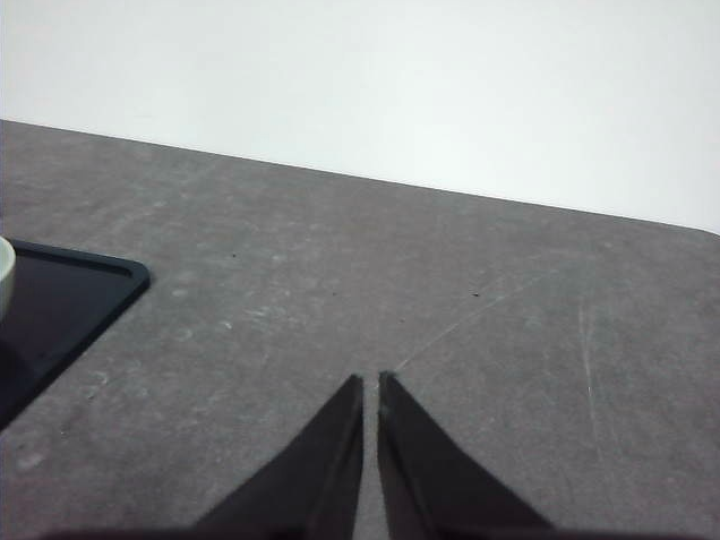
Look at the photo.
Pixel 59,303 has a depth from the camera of 371 mm.
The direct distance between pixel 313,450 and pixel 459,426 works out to 247 mm.
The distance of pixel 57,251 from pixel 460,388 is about 340 mm.
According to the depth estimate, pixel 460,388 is 346 mm from the camera.
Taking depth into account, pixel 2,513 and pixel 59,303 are 170 mm apart.
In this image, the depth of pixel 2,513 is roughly 234 mm.
